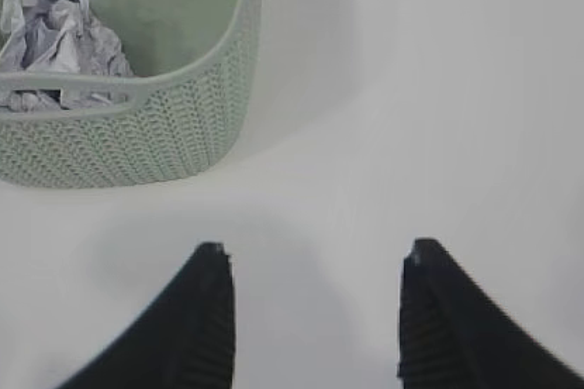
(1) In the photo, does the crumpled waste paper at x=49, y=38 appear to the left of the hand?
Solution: Yes.
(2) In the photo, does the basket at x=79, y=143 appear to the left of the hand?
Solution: Yes.
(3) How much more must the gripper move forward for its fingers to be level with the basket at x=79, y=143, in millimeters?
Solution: About 148 millimeters, forward only.
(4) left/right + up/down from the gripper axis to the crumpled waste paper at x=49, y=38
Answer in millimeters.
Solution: Move 121 millimeters left and 30 millimeters down.
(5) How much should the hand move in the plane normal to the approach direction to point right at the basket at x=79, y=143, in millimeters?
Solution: It's 90 millimeters left and 50 millimeters down in the gripper's frame.
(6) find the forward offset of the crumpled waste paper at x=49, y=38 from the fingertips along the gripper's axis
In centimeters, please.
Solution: Roughly 22 centimeters.
